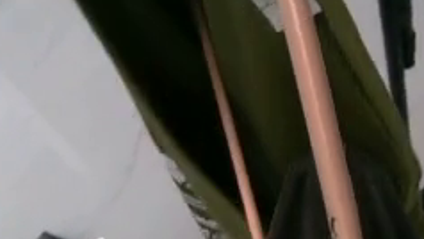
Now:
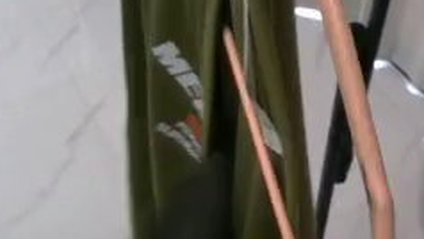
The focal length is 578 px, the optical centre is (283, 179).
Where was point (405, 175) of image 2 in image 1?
out of view
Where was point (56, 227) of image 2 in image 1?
[149, 196]
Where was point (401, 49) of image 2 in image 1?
out of view
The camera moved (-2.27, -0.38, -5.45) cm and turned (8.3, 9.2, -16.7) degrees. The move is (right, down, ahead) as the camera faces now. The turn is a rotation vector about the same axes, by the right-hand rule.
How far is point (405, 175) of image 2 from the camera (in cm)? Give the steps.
In image 1: out of view, so can't triangulate
Depth ≈ 150.3 cm
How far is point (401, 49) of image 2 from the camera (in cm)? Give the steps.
In image 1: out of view, so can't triangulate
Depth ≈ 169.7 cm
